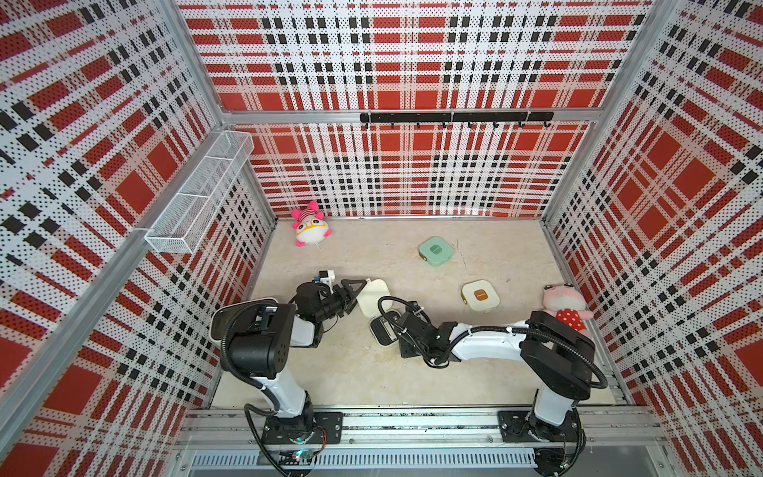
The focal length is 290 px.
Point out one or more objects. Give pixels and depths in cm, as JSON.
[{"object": "mint green manicure case", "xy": [436, 251], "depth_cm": 109.1}, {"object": "white wire mesh shelf", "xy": [182, 227], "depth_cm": 69.7}, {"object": "aluminium base rail", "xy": [394, 439], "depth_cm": 74.3}, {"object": "pink white owl plush", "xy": [310, 227], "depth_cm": 110.3}]
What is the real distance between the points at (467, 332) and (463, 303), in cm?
40.1
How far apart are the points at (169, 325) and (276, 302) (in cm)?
26.7
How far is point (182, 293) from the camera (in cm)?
76.4
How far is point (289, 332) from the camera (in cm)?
53.6
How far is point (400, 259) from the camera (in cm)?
109.3
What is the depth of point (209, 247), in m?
0.876
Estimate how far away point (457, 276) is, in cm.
106.6
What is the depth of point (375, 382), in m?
0.833
